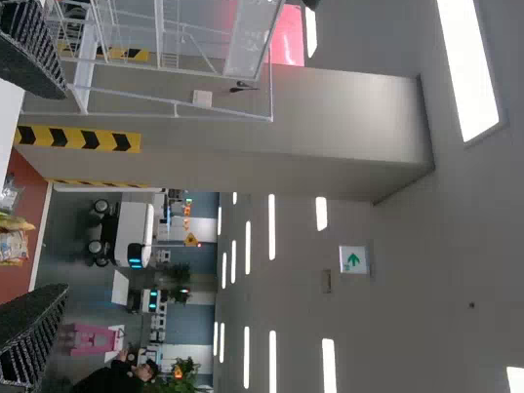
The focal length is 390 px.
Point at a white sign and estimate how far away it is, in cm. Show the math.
Location: (353, 255)
Edges: (340, 260), (367, 260)
Size in pixels = 367 − 340 = 27 px
Physical size ≈ 23.5 cm
Depth = focal length × physical size ÷ size in pixels = 390 × 23.5 ÷ 27 = 339.4 cm
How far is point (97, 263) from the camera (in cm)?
479.6
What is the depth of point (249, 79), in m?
2.096
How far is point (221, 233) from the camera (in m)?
9.334
